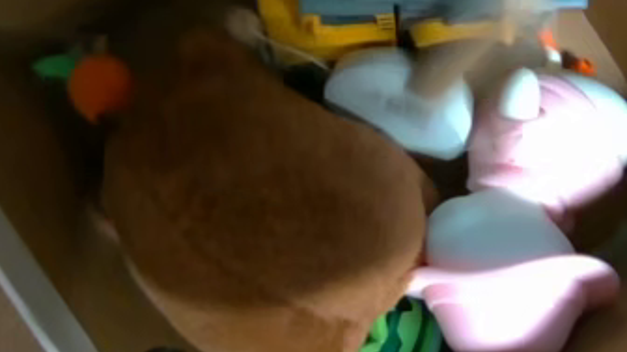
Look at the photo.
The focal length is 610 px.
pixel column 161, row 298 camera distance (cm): 17
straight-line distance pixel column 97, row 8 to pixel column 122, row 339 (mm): 123
